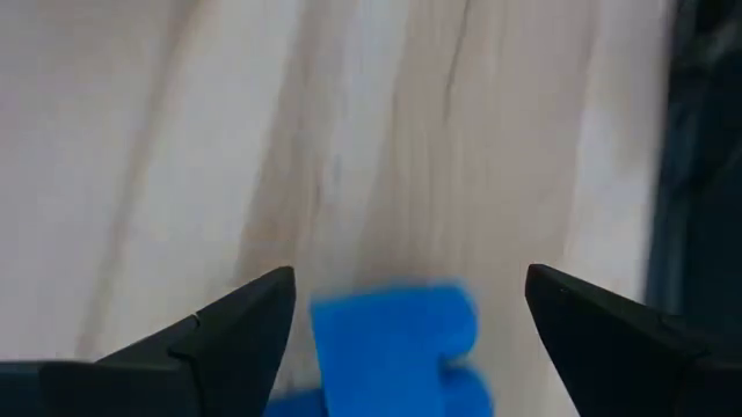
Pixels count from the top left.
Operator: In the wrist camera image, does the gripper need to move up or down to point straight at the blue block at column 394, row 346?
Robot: down
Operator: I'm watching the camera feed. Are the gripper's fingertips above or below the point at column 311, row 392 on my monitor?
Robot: above
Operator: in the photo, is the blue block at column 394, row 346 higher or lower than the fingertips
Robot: lower
